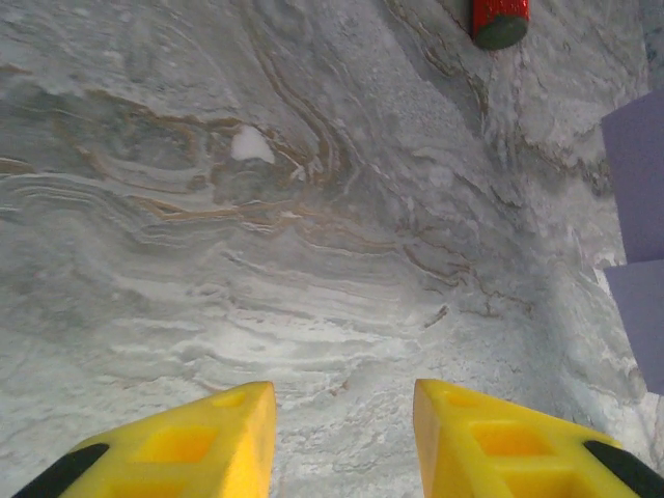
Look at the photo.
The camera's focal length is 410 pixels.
The surface at column 602, row 169 sits 41.9 centimeters from the camera.
Looking at the surface at column 475, row 176 and the surface at column 5, row 188, the camera sits closer to the surface at column 5, row 188.
From the viewpoint of this photo, the surface at column 229, row 274 is 18.1 centimeters away.
The z-distance from the camera to the surface at column 29, row 332 is 13.8 centimeters.
Of the two, the surface at column 111, row 173 and the surface at column 157, row 455, the farther is the surface at column 111, row 173.
The surface at column 111, row 173 lies at a distance from the surface at column 229, row 274 of about 6.2 centimeters.
